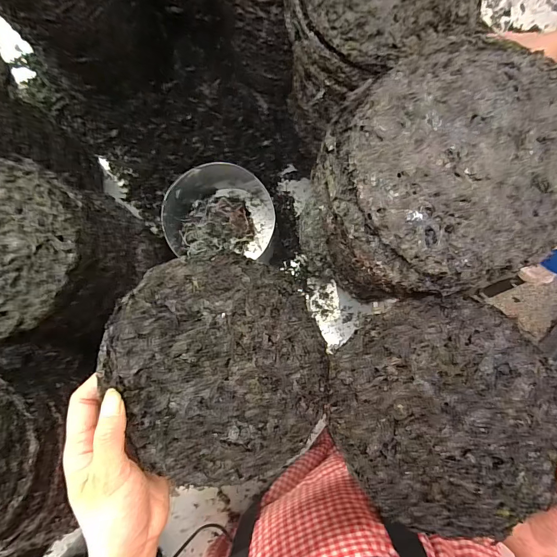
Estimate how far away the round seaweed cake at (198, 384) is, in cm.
30.9
